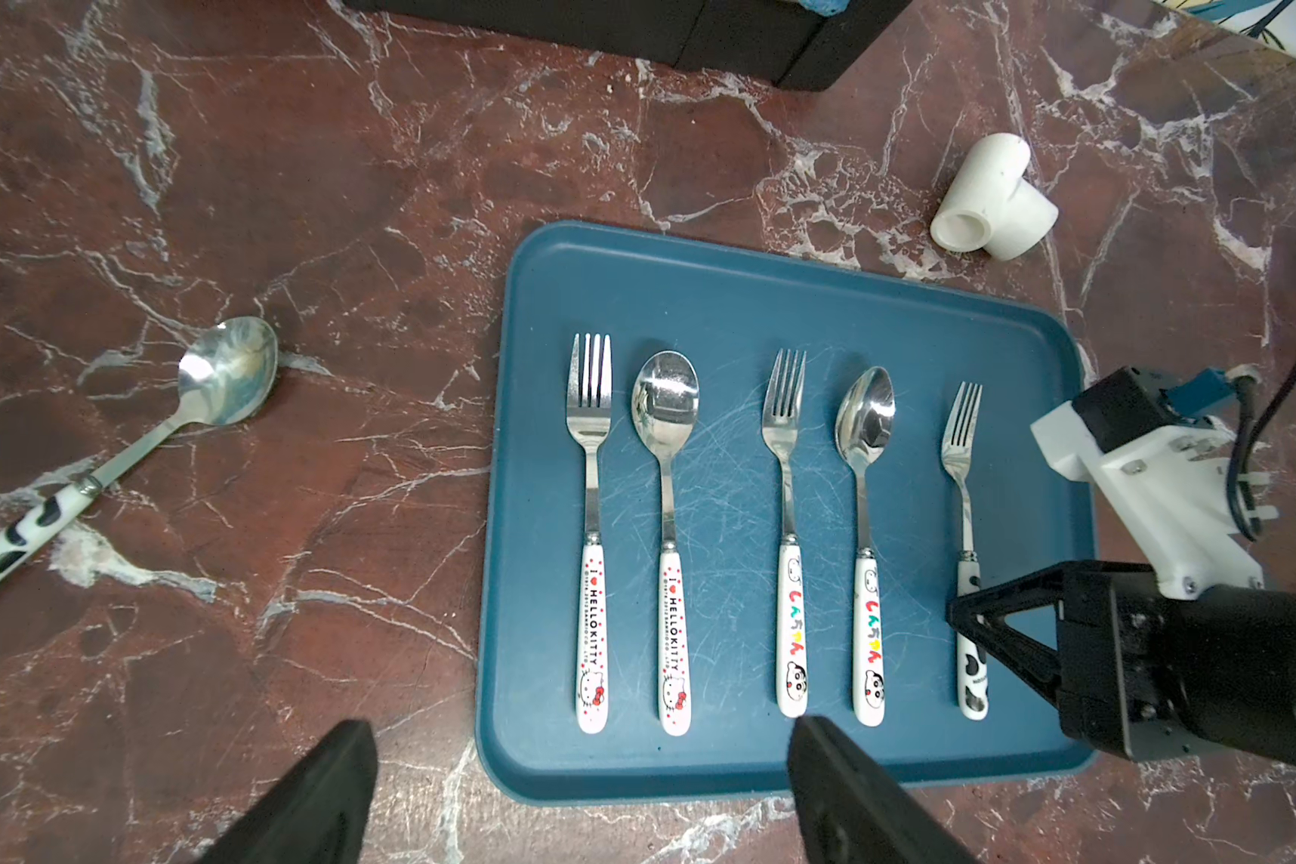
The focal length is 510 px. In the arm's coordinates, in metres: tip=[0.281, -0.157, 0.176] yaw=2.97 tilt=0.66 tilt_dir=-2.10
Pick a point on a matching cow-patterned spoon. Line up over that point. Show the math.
Matching cow-patterned spoon: pixel (92, 486)
Where the gripper would land: (497, 612)
Error right in the picture ≈ -0.170 m
Error up in the picture ≈ 0.055 m
Picture right, in the arm's axes = (cos(yaw), sin(yaw)) = (cos(2.97), sin(2.97)) = (-0.985, 0.171)
Picture up, in the arm's axes = (-sin(yaw), cos(yaw)) = (-0.171, -0.985)
Move = error right × picture right + error up × picture up = -0.170 × (-0.985, 0.171) + 0.055 × (-0.171, -0.985) = (0.158, -0.083) m
New position = tip + move = (0.281, -0.157) + (0.158, -0.083) = (0.439, -0.240) m
Length of the move = √(0.158² + (-0.083)²) = 0.178 m
Already lined up (within 0.02 m)? 0.178 ≥ 0.02, so no
